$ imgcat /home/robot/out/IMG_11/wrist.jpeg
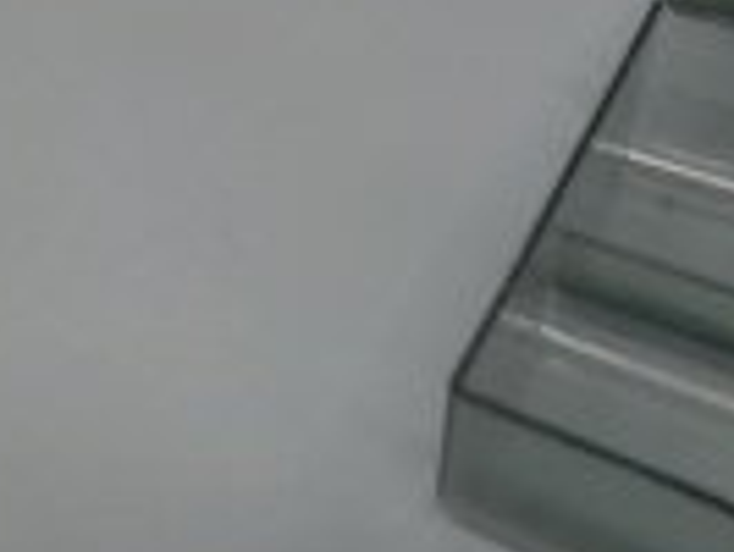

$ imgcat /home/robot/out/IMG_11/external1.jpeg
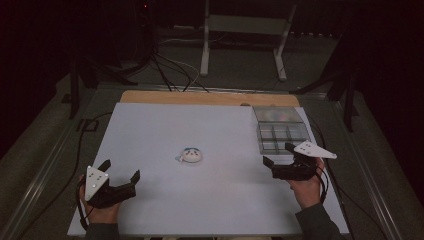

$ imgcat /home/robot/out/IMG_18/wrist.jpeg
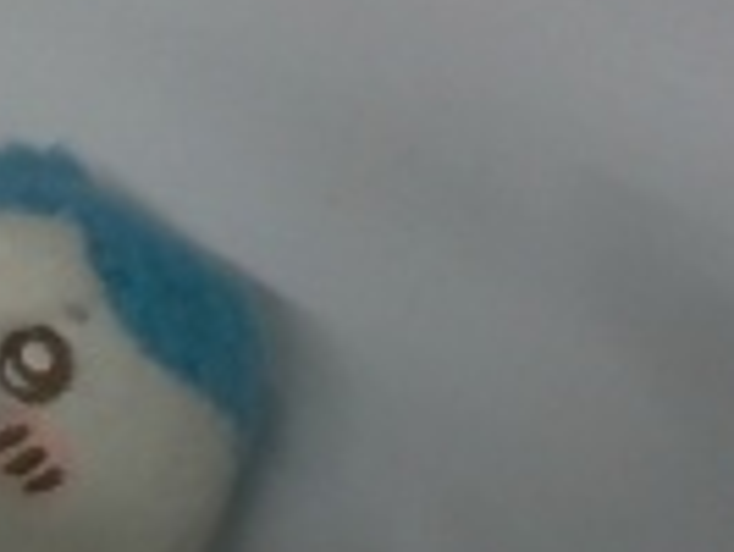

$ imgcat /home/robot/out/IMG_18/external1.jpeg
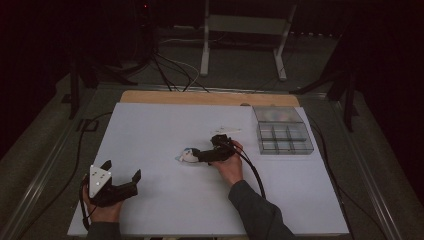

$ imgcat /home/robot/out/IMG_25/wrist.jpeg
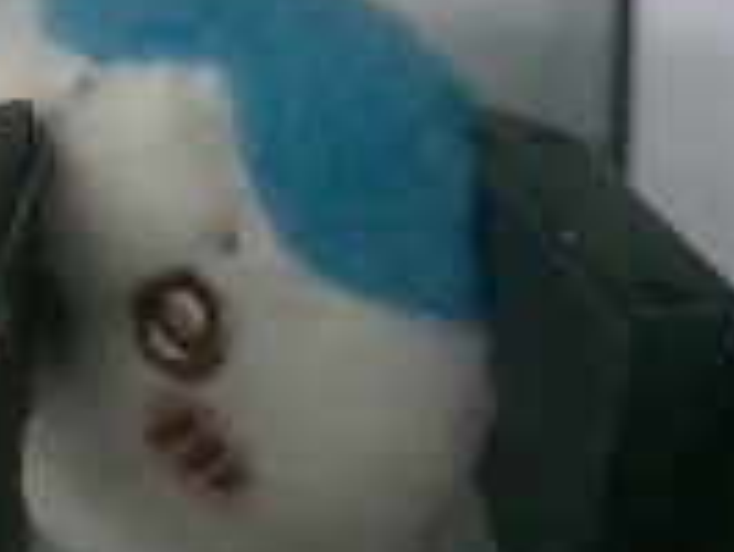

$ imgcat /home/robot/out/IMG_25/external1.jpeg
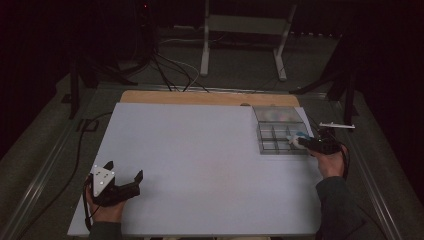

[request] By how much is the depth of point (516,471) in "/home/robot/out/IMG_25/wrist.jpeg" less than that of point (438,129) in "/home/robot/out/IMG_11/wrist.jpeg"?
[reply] 0.22 m
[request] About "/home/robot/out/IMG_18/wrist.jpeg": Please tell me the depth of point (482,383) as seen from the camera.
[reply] ~0.15 m
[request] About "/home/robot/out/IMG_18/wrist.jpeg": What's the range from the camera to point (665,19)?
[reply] ~0.18 m
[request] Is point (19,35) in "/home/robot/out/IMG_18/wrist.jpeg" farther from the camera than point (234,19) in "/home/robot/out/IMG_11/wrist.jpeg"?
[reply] No
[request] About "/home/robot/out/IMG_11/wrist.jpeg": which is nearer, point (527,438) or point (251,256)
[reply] Point (527,438)
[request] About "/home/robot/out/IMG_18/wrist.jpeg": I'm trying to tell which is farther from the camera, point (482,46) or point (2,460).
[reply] Point (482,46)
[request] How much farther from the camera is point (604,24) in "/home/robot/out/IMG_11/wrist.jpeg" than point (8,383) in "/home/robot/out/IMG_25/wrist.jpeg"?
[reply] 0.27 m
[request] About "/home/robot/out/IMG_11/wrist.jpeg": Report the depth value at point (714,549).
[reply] ~0.20 m
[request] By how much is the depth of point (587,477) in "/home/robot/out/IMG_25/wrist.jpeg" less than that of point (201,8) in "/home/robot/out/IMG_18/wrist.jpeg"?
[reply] 0.11 m
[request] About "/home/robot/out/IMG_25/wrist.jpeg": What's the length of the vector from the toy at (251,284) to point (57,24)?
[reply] ~0.03 m
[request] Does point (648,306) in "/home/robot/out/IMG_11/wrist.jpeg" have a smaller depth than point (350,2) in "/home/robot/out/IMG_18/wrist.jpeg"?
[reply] No
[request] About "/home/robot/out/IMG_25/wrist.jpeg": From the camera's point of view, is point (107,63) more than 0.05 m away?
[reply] Yes
